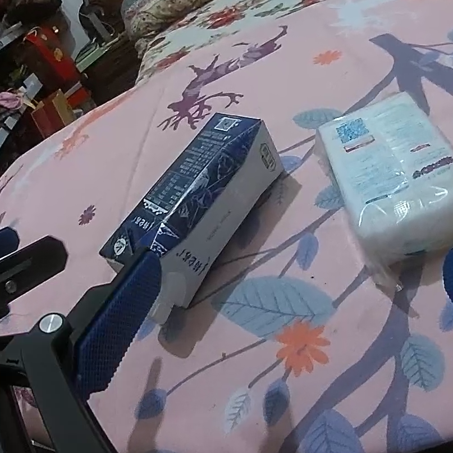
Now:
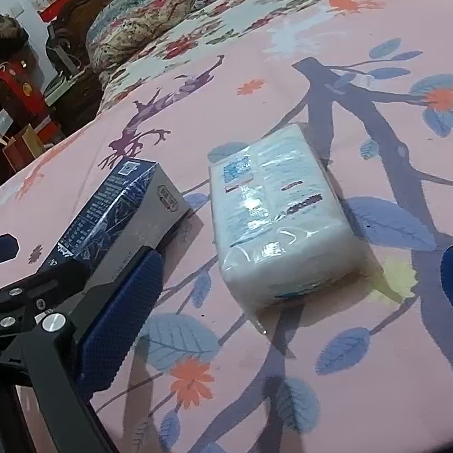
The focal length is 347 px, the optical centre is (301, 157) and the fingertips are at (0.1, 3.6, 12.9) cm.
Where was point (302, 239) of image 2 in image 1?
[440, 197]
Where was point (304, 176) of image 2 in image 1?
[430, 140]
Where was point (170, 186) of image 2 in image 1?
[271, 144]
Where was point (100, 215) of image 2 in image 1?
[198, 171]
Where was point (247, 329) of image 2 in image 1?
[365, 290]
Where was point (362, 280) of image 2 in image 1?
out of view
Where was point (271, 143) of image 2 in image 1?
[383, 109]
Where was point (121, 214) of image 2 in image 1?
[224, 170]
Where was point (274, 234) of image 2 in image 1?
[411, 192]
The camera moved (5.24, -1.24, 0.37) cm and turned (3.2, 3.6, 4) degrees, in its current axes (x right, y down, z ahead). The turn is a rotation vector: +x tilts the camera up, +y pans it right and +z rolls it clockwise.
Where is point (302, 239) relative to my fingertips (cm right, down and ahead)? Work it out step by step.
Same point in image 1: (440, 197)
Lens distortion: too large to triangulate
Depth by eye ~ 13.9 cm
Right of the camera = (x - centre x) * depth / focal length = (302 - 301) * 13.9 / 347 = 0.0 cm
Down from the camera = (y - centre y) * depth / focal length = (239 - 157) * 13.9 / 347 = 3.3 cm
From the fingertips = (right, down, depth) - fingertips = (0.0, 3.3, 13.9) - (0.1, 3.6, 12.9) = (-0.1, -0.3, 1.0) cm
Between the fingers? maybe
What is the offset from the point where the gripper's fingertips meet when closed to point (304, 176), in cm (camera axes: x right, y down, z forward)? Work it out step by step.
Same point in image 1: (430, 140)
Lens distortion: small
Without the rotation = (430, 140) rotated by (-3.2, -3.6, -4) degrees = (405, 152)
Disparity in x = 405 - 304 = 101 px
Pixels from centre = 405 - 301 = 104 px
Depth = (focal length * move right - pixels from centre * move ahead) / disparity = (347 * 5.24 - 104 * 0.37) / 101 = (1818.28 - 38.48) / 101 = 1779.8 / 101 = 17.6 cm
Right of the camera = (x - centre x) * depth / focal length = (304 - 301) * 17.6 / 347 = 0.2 cm
Down from the camera = (y - centre y) * depth / focal length = (176 - 157) * 17.6 / 347 = 1.0 cm
From the fingertips = (right, down, depth) - fingertips = (0.2, 1.0, 17.6) - (0.1, 3.6, 12.9) = (0.1, -2.6, 4.7) cm
Between the fingers? no
